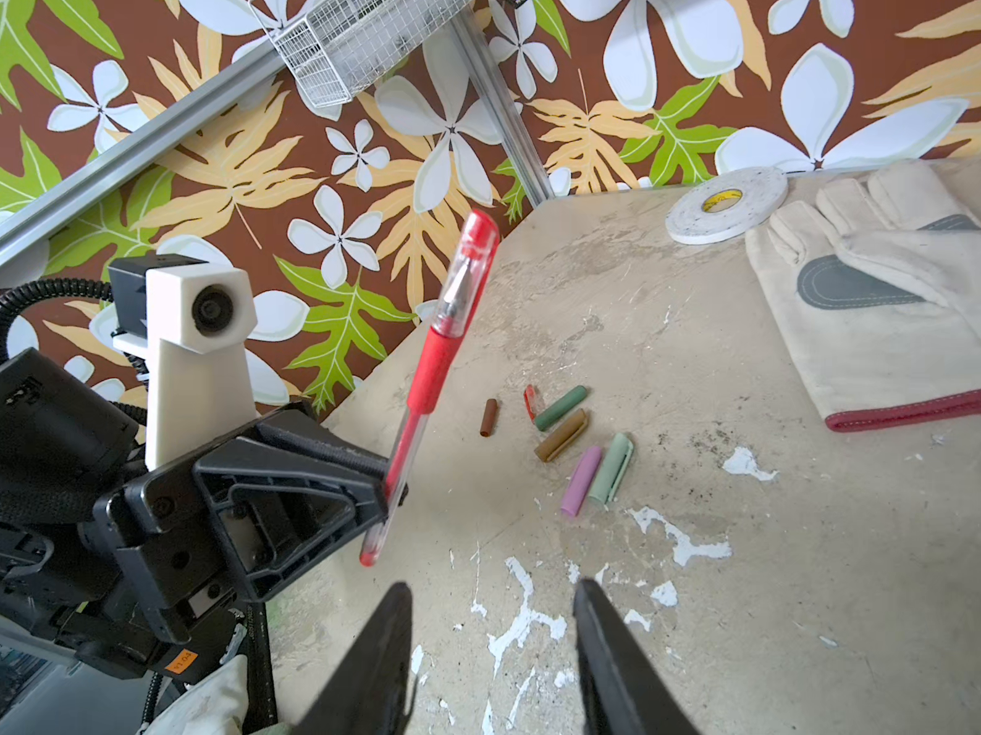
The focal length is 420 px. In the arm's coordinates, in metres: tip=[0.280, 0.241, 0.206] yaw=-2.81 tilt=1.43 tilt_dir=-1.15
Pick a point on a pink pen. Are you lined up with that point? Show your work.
Pink pen: pixel (479, 234)
Going straight down, the gripper lands: below the image
Error right in the image ≈ 0.026 m
Error up in the image ≈ 0.066 m
Image right, in the arm's axes = (cos(yaw), sin(yaw)) = (cos(-2.81), sin(-2.81)) = (-0.946, -0.326)
Image up, in the arm's axes = (-sin(yaw), cos(yaw)) = (0.326, -0.946)
Move = error right * image right + error up * image up = 0.026 * (-0.946, -0.326) + 0.066 * (0.326, -0.946) = (-0.003, -0.071) m
New position = tip + move = (0.280, 0.241) + (-0.003, -0.071) = (0.277, 0.170) m
Distance to move = sqrt((-0.003)^2 + (-0.071)^2) = 0.071 m
Lined up (within 0.02 m)? 0.071 >= 0.02, so no
